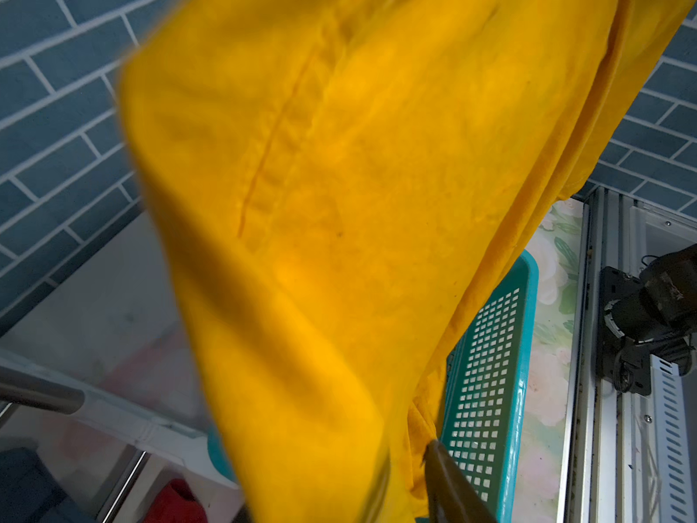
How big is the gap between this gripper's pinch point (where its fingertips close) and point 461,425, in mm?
288

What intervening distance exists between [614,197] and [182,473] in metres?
0.846

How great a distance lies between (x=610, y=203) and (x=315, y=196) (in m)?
0.750

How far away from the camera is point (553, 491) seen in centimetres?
32.3

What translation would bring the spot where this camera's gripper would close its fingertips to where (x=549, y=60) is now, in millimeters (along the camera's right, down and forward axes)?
(78, -133, 29)

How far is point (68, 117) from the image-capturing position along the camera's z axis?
1.263 ft

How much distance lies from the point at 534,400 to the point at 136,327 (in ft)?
1.767

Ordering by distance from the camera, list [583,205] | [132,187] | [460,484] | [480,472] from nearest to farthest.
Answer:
[460,484] < [480,472] < [132,187] < [583,205]

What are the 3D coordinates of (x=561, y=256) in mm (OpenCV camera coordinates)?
(383, -8, 510)

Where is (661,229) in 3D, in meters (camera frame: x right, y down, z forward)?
(0.625, -0.060, 0.561)

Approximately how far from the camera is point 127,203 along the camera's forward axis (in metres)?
0.490

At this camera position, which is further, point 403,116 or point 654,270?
point 654,270

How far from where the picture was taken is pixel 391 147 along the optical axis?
0.236 ft

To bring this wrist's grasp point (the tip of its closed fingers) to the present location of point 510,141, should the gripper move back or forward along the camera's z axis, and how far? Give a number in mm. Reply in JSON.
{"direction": "forward", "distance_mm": 30}

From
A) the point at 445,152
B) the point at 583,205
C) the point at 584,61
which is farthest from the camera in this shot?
the point at 583,205

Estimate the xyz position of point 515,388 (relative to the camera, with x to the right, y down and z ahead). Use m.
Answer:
(0.166, 0.117, 0.275)

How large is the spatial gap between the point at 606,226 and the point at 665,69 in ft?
0.771

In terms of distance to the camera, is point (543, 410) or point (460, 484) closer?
point (460, 484)

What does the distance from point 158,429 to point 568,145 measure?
42.5 centimetres

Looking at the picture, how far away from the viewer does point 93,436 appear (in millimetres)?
325

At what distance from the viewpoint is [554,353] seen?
41.1 cm

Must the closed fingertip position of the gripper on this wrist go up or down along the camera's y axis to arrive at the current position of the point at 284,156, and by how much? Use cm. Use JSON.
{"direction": "up", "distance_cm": 7.5}

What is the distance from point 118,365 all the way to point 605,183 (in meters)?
0.891

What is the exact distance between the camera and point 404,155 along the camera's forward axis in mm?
76

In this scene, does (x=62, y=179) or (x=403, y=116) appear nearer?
(x=403, y=116)

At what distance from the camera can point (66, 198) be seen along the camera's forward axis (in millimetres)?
410

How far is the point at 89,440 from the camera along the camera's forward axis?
0.323 meters
